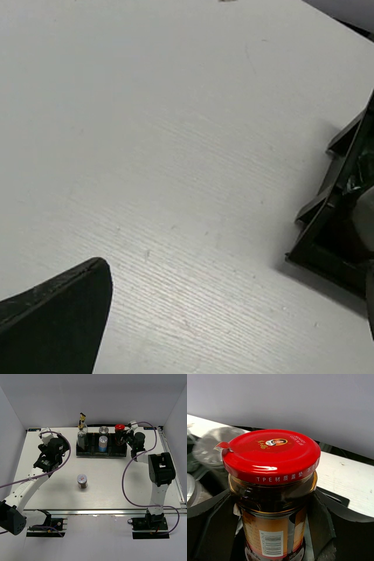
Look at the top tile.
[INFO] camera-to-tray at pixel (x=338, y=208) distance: 0.37m
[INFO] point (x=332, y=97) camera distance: 0.50m
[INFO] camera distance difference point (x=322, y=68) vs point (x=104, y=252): 0.11m
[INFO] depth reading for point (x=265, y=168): 0.45m
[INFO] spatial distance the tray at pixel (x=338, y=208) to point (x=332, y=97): 0.18m
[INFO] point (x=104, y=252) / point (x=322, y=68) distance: 0.31m
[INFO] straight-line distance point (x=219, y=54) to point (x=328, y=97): 0.13m
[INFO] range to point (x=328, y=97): 0.50m
